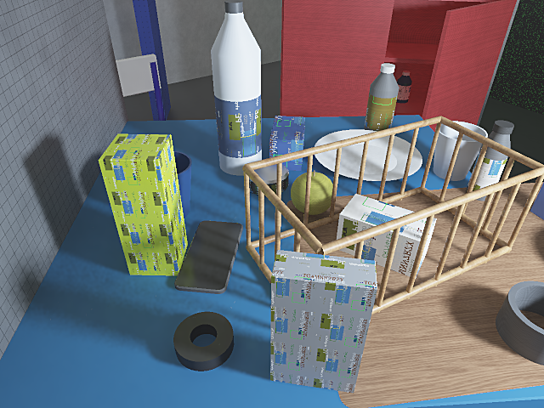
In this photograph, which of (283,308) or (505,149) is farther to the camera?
(505,149)

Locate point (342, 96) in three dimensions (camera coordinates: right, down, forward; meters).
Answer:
(0.293, -0.449, 1.696)

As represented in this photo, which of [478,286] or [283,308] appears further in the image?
[478,286]

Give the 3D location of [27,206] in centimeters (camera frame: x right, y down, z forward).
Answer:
(-33.1, 0.3, 55.0)

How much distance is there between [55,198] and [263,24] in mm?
4123

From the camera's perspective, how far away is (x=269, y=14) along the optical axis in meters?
4.28

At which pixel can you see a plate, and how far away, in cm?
(373,156), 87.7 cm

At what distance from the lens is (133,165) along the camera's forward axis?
48.4 cm

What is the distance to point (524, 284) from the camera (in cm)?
51.7

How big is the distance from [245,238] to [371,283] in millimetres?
332

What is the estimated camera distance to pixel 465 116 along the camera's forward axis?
1.58 meters

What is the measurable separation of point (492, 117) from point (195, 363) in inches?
141.78

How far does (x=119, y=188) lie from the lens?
50.3 cm

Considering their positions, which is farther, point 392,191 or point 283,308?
point 392,191

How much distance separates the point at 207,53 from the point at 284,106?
8.696 ft

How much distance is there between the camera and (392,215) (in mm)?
598

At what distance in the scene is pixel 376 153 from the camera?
0.89 metres

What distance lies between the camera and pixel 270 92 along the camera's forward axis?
3821 millimetres
